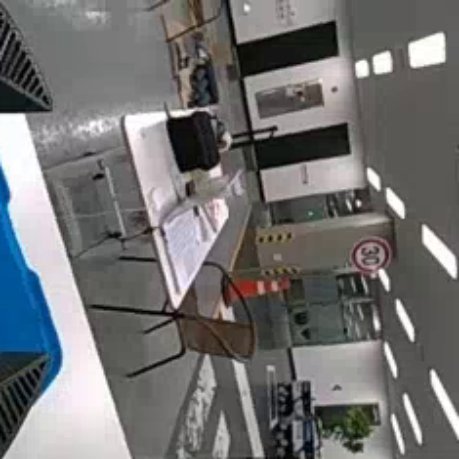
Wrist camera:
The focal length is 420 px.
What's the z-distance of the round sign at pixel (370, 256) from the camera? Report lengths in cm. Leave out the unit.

493.0

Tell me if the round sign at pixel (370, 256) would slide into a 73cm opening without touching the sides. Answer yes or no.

yes

